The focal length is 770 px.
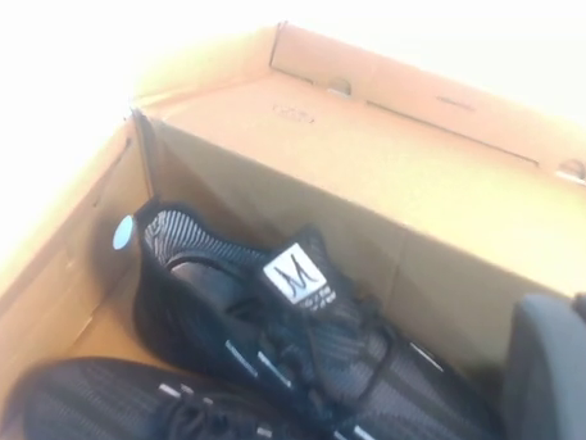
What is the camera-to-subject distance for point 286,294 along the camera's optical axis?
1.417 ft

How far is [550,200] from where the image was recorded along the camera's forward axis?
1.745 feet

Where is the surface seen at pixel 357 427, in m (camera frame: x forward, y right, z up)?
(0.434, 0.035, -0.115)

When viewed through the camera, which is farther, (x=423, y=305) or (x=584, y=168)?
(x=584, y=168)

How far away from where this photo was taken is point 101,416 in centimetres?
43.6

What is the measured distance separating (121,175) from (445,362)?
0.233 meters

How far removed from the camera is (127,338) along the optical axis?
0.524 m

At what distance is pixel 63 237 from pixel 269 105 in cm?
18.8

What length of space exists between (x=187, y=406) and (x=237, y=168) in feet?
0.468

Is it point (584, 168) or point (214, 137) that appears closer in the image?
point (214, 137)

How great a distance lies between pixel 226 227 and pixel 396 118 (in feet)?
0.575

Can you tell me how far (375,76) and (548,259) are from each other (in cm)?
24.5

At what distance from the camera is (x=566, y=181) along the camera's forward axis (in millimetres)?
577

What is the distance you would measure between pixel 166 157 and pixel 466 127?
25.2 cm

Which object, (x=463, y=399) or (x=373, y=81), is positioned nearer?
(x=463, y=399)

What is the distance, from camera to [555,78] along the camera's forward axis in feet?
2.005

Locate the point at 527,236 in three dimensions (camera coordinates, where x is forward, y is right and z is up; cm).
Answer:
(46.7, 14.0, -1.0)

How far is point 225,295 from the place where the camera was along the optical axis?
1.504ft

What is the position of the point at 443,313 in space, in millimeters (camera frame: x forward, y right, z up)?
(478, 92, -57)

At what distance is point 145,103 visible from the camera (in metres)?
0.490

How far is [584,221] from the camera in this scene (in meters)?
0.512
